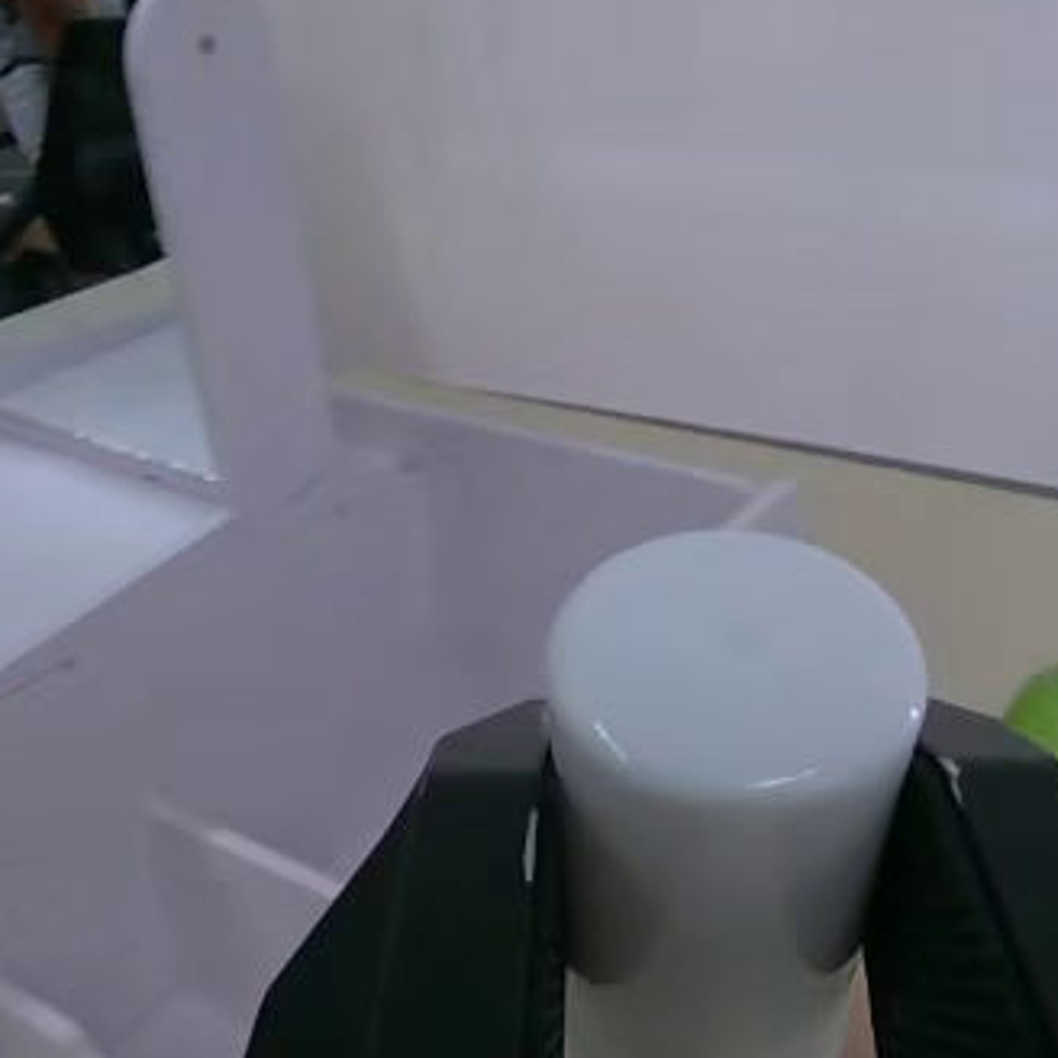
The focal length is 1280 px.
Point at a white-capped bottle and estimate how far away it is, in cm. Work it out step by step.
Position in the image: (727, 817)
Edge pixels: (569, 840), (882, 840)
Span in pixels = 882 - 569 = 313 px
Actual span ≈ 2.0 cm
Distance = focal length · actual span / span in pixels = 1280 · 2.0 / 313 = 8.2 cm
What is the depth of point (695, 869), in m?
0.079
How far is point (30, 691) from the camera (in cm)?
27.5
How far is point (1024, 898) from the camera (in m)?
0.068
